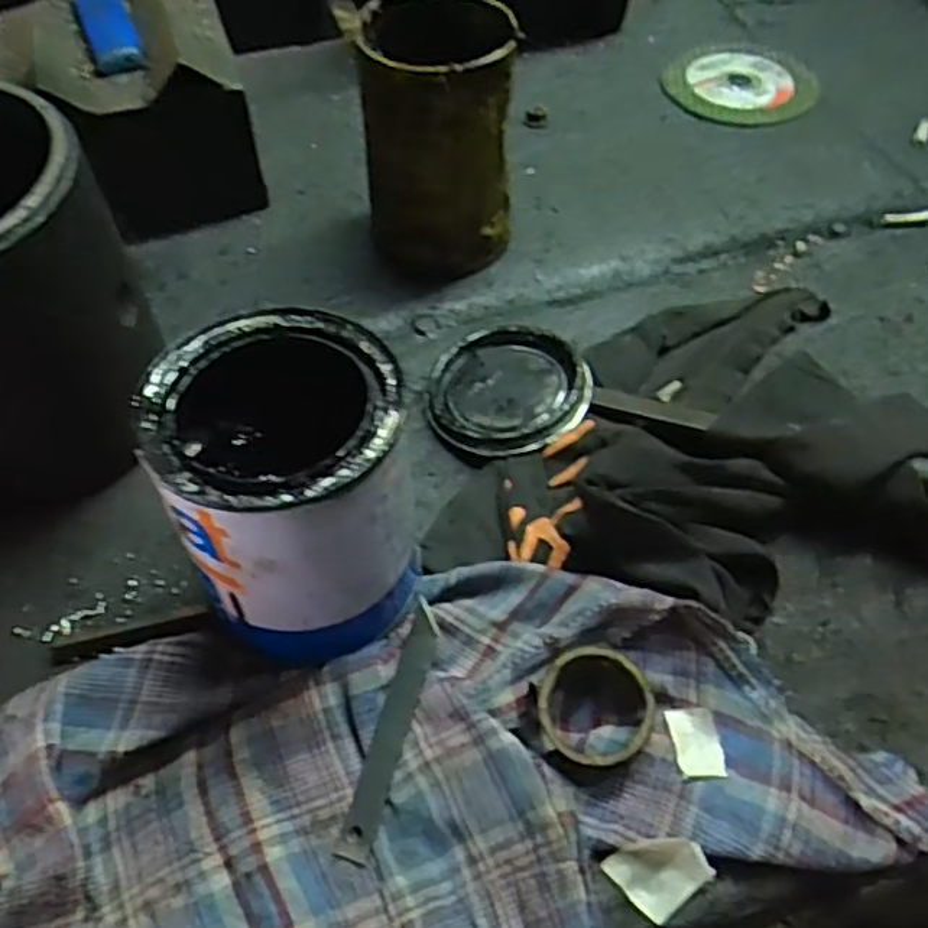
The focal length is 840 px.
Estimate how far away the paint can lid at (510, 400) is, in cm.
38.6
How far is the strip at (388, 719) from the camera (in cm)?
29.9
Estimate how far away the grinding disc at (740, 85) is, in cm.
55.0
